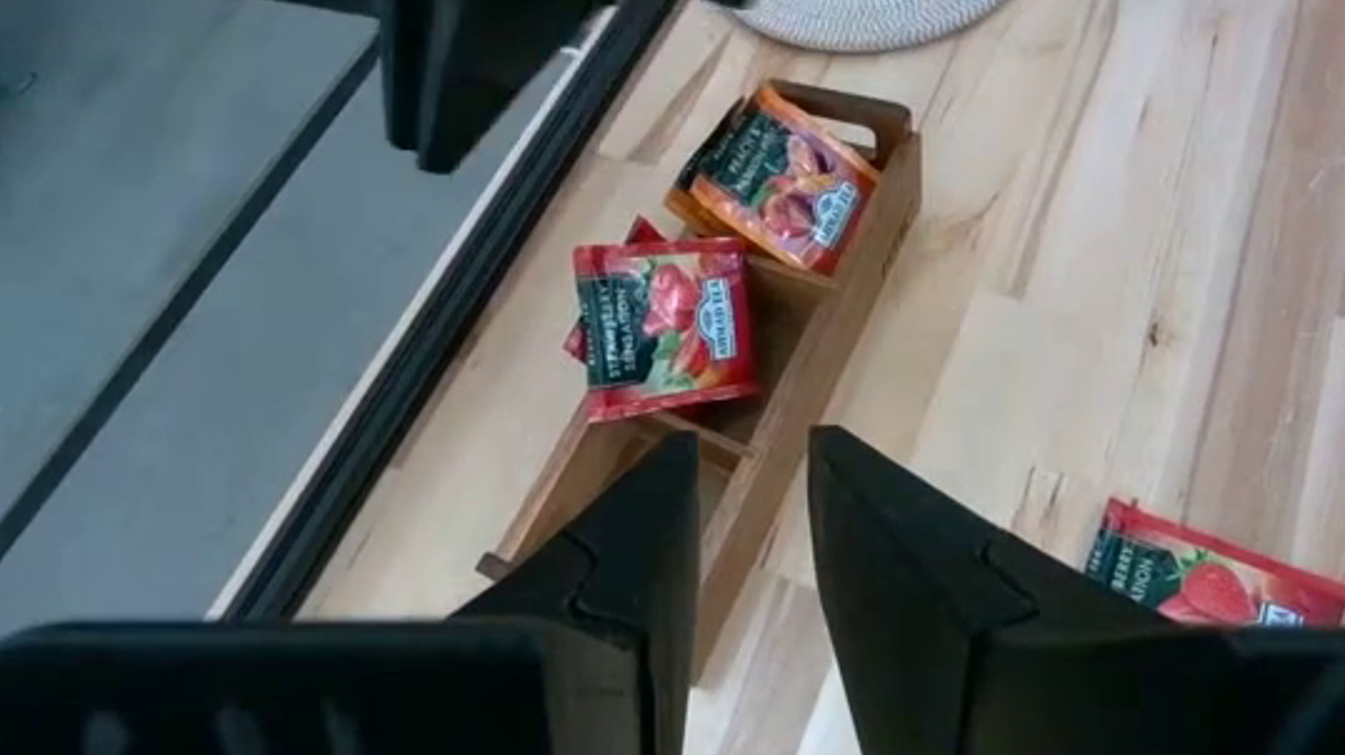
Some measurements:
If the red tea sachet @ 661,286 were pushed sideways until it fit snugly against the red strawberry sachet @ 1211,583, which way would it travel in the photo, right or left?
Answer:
right
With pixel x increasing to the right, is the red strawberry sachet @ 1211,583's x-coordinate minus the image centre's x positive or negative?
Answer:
positive
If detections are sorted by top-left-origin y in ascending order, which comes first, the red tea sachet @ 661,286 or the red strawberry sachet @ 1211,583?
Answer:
the red tea sachet
